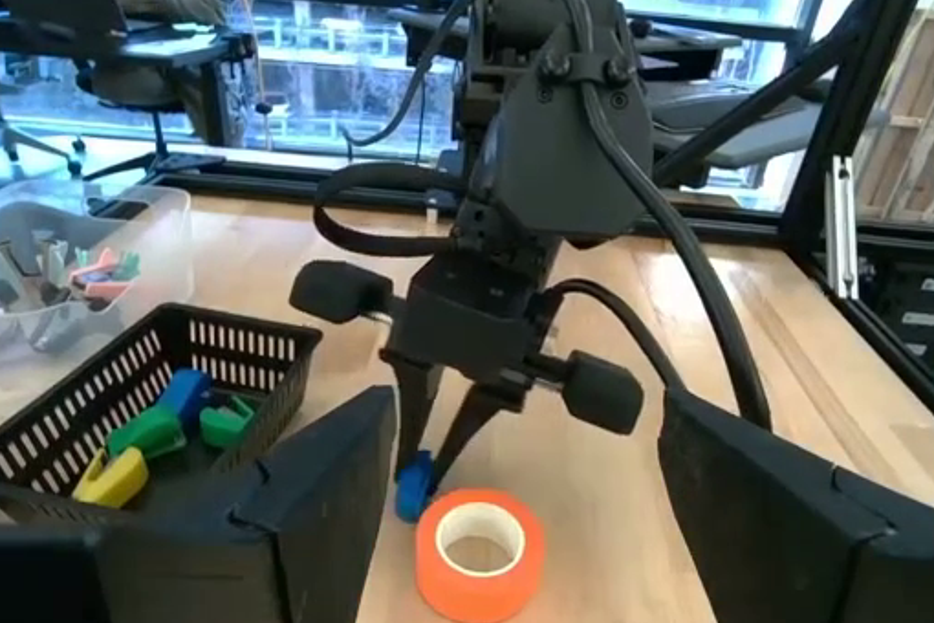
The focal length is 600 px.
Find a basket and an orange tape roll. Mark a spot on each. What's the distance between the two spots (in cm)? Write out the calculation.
Basket: at (26, 466), depth ~ 28.8 cm
Orange tape roll: at (477, 598), depth ~ 26.9 cm
Difference in the image plane ~ 22.7 cm
Depth difference = 28.8 - 26.9 = 1.9 cm
Total distance = sqrt(difference in the image plane**2 + depth difference**2) = sqrt(22.7**2 + 1.9**2) = 22.8 cm
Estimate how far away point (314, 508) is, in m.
0.07
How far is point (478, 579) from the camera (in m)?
0.27
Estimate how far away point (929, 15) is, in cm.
282.9
